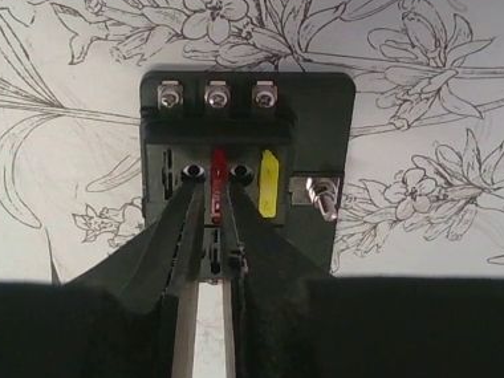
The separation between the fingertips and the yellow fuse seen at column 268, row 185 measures 2.8 centimetres.
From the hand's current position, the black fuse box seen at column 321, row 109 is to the right.
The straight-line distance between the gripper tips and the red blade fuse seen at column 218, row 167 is 1.4 centimetres.
